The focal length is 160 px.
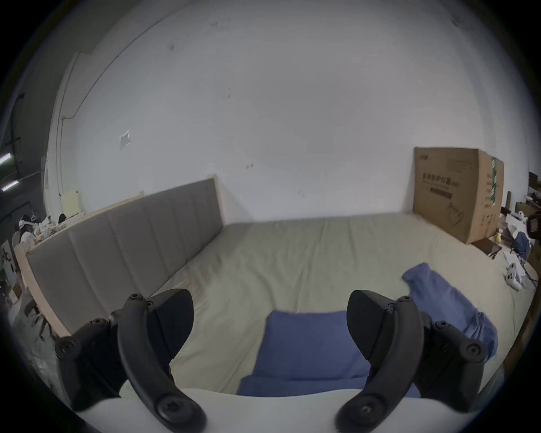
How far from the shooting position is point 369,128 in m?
0.83

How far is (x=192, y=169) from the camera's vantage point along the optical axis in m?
1.11

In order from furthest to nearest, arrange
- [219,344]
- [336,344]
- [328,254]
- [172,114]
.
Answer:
[172,114], [328,254], [219,344], [336,344]

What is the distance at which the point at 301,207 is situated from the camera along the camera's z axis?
1093 mm

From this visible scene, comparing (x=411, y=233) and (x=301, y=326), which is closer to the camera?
(x=301, y=326)

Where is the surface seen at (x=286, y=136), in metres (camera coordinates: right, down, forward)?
(0.105, -0.521, 0.954)

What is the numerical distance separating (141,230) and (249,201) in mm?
768

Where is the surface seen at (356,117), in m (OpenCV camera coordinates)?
(0.563, -0.657, 0.828)

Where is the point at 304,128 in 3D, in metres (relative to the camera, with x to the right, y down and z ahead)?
(0.216, -0.572, 0.917)

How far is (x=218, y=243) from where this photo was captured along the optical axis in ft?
2.88

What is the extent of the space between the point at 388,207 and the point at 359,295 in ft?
4.02

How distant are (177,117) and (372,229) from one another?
62.00 inches

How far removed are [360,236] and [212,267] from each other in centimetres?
72.2

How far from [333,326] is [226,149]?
1.13 metres

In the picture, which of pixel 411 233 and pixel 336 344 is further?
pixel 411 233

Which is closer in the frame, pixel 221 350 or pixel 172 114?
pixel 221 350

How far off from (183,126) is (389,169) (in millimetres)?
1568

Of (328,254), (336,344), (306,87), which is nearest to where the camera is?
(336,344)

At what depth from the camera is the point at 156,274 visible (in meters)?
0.50

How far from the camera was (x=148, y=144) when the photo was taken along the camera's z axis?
108.1cm

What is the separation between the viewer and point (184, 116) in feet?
3.19

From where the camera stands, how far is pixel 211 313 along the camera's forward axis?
0.39m

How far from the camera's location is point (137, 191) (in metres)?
1.26
